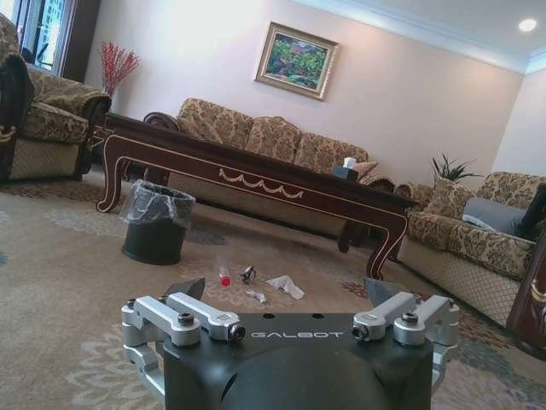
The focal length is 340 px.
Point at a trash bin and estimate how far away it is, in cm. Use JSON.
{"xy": [156, 211], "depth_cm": 118.5}
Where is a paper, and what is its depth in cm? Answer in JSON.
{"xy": [285, 284], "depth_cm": 133.4}
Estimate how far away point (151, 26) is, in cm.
354.3
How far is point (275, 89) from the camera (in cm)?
368.5
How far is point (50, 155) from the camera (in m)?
1.95
